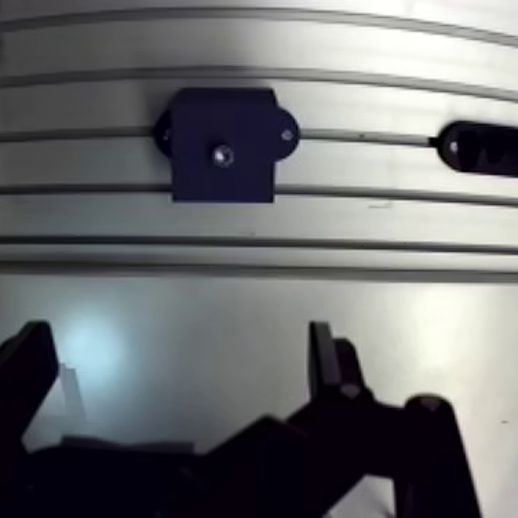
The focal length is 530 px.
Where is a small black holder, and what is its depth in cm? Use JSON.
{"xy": [225, 131], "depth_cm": 35.7}
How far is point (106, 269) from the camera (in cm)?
47.3
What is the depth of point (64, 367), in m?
0.52
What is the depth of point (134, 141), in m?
0.42
